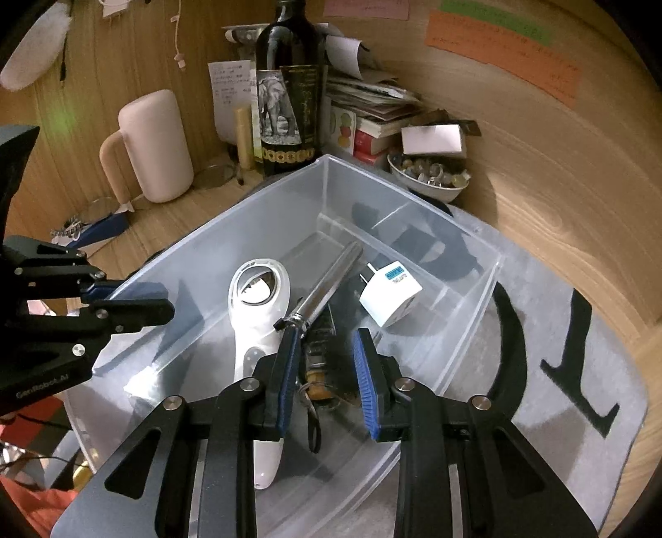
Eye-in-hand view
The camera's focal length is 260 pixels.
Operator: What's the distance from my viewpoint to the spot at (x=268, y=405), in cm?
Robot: 7.2cm
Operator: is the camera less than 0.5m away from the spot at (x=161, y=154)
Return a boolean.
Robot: true
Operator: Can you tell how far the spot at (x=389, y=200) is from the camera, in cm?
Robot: 18.5cm
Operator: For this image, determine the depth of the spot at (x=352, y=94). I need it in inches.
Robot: 8.9in
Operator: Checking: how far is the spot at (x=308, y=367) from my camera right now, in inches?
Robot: 5.6in
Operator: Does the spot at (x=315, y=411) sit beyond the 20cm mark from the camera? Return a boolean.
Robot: false
